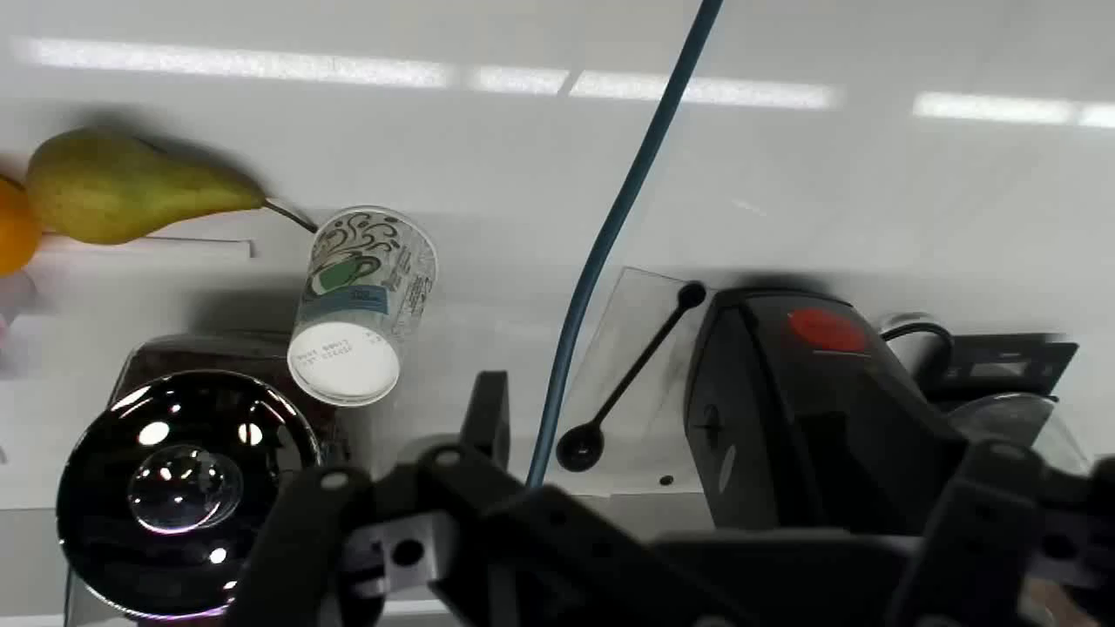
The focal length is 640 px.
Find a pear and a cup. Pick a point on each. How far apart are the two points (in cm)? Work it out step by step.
Pear: at (131, 186), depth ~ 35.2 cm
Cup: at (366, 279), depth ~ 36.8 cm
Offset in the image plane ~ 13.4 cm
Depth offset = 36.8 - 35.2 = 1.6 cm
Total distance = sqrt(offset in the image plane**2 + depth offset**2) = sqrt(13.4**2 + 1.6**2) = 13.5 cm
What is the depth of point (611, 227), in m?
0.309
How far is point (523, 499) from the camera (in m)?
0.096
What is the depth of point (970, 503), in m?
0.094
